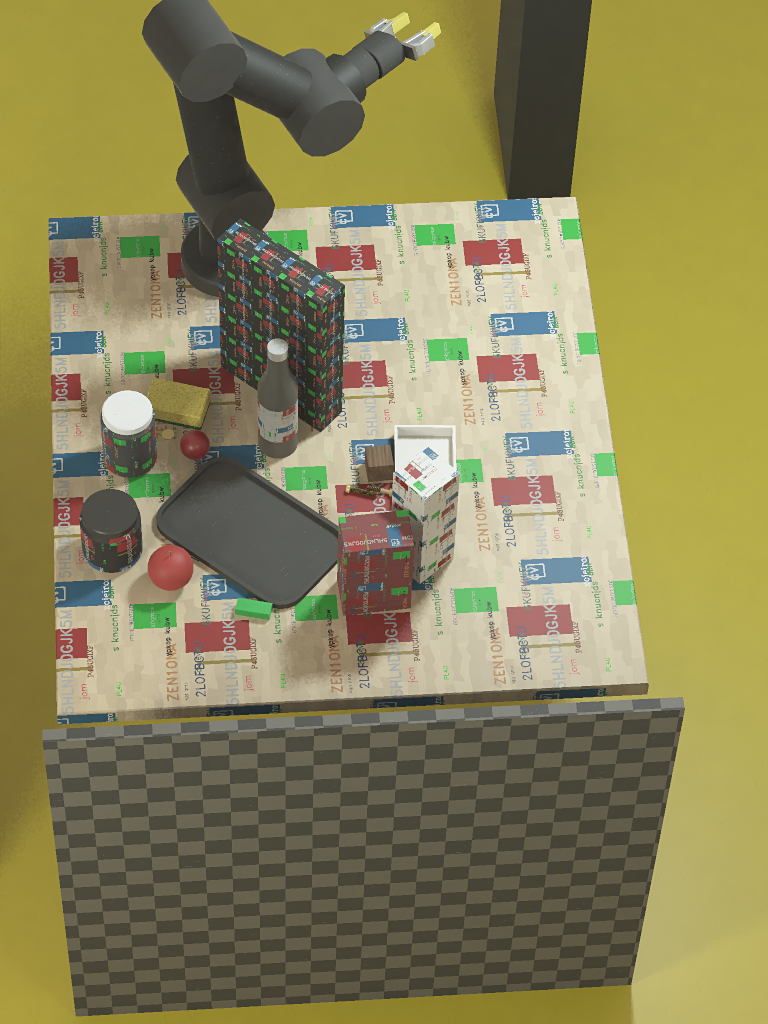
point-to-point distance the block seen at (x=253, y=608)–pixel (x=274, y=891) (m): 0.4
pixel (x=415, y=519) / the cube seen at (x=379, y=463) distance (m): 0.2
line length pixel (x=324, y=415) to the box seen at (x=428, y=509) (m): 0.3
direct distance pixel (x=13, y=821)–pixel (x=223, y=473) (m): 0.7
the cube seen at (x=379, y=463) depth (m): 4.6
pixel (x=324, y=415) depth (from camera) (m): 4.7
